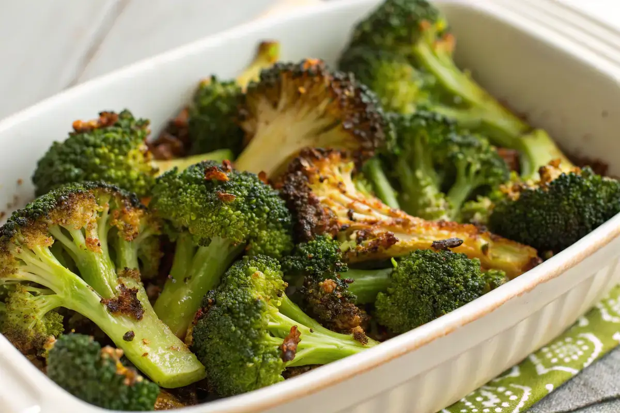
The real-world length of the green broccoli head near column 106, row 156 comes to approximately 0.061 m.
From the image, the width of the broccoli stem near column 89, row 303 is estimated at 0.017 m.
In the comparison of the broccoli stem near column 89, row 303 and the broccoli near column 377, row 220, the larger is the broccoli.
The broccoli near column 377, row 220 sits 0.305 m from the camera.
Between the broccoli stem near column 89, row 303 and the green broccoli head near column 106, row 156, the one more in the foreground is the broccoli stem.
